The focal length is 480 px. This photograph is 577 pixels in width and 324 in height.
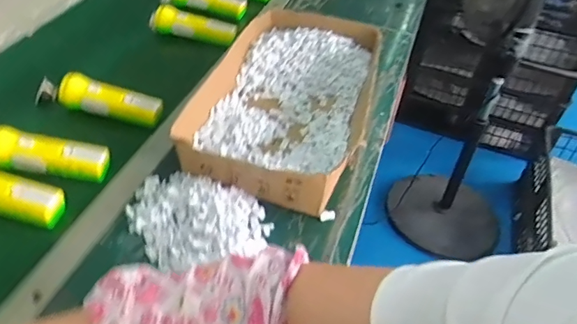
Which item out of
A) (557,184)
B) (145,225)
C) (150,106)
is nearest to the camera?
(145,225)

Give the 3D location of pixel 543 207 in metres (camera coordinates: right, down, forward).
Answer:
(0.693, 0.125, 1.370)

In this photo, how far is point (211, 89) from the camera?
761 mm

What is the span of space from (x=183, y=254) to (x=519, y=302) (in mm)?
383

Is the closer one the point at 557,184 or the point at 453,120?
the point at 557,184

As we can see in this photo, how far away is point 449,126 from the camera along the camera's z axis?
197.9 cm

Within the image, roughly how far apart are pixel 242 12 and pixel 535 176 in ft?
3.764

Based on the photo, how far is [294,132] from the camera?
0.758 metres

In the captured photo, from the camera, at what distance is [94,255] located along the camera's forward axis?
0.585 meters

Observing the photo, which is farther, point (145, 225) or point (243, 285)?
point (145, 225)

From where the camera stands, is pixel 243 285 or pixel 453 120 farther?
pixel 453 120

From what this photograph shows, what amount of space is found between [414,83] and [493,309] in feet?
5.612

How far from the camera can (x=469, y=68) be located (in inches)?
69.90

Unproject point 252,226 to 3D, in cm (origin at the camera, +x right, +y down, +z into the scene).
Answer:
(-4.7, 8.4, 62.1)

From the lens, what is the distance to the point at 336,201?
65.9cm

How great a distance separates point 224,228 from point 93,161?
219 millimetres

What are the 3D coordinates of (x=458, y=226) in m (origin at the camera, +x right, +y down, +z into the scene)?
(0.518, 0.199, 1.523)

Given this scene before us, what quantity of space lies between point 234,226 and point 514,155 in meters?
1.591

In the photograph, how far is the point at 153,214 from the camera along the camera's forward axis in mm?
601

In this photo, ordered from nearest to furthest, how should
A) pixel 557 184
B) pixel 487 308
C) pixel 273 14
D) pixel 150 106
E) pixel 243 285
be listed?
pixel 487 308
pixel 243 285
pixel 150 106
pixel 273 14
pixel 557 184

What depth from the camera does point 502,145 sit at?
187.9 cm

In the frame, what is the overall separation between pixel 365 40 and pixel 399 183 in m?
0.946

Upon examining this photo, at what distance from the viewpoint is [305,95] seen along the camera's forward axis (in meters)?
0.833
